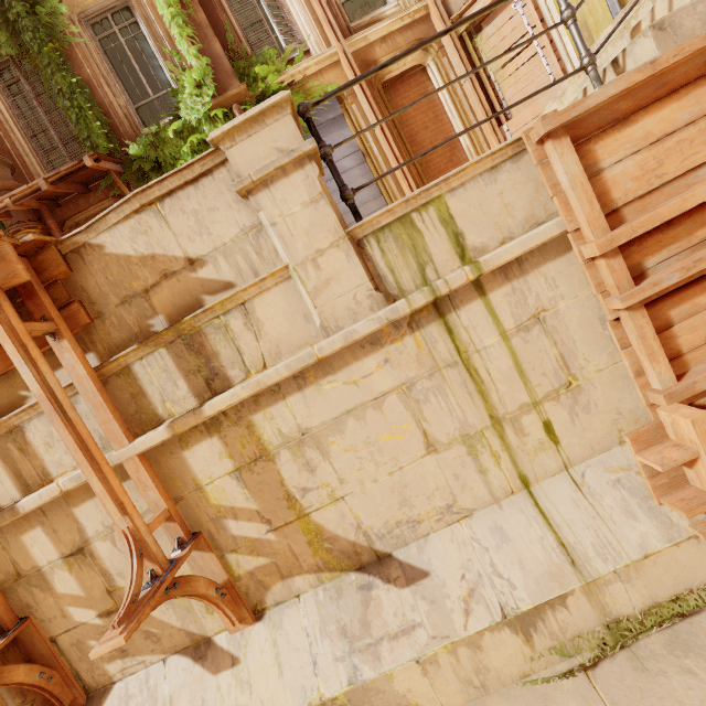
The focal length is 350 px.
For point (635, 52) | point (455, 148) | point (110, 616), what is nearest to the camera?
point (635, 52)

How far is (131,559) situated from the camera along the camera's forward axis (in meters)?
2.42

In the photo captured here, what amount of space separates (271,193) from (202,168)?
59 centimetres

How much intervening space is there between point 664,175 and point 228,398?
11.5 feet

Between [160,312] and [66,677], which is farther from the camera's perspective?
[66,677]

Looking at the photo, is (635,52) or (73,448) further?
(635,52)

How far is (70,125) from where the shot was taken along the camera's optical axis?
7.87 metres

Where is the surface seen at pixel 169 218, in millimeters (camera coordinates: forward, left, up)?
(2768, 1440, 1051)

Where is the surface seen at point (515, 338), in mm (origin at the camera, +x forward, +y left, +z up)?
(2760, -1272, 116)

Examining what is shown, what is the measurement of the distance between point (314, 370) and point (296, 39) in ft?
29.4

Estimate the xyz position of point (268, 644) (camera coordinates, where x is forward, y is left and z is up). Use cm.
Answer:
(295, 70, -243)

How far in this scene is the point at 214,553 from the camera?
9.81ft

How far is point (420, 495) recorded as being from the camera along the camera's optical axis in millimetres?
2916

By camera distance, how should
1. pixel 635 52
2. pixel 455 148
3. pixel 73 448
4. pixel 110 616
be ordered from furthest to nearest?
1. pixel 455 148
2. pixel 110 616
3. pixel 635 52
4. pixel 73 448

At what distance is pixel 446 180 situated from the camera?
8.59ft

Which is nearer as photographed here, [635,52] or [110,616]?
[635,52]

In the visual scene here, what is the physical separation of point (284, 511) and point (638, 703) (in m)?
2.62

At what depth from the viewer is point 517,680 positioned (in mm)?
2617

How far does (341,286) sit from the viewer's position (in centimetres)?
269

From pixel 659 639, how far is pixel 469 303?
2673 millimetres

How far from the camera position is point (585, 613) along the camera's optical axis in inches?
100

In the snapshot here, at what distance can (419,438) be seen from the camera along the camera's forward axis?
113 inches

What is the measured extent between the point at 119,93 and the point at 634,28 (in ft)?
30.5
